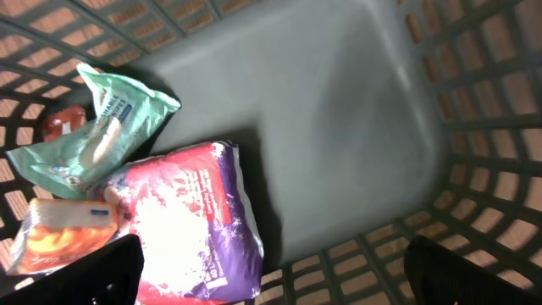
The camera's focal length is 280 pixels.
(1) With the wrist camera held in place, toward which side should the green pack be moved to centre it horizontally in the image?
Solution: right
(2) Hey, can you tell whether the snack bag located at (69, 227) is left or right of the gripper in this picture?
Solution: left
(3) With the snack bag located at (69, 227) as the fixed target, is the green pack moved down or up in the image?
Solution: down
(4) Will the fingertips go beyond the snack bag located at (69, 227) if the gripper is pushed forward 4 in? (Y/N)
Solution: Y
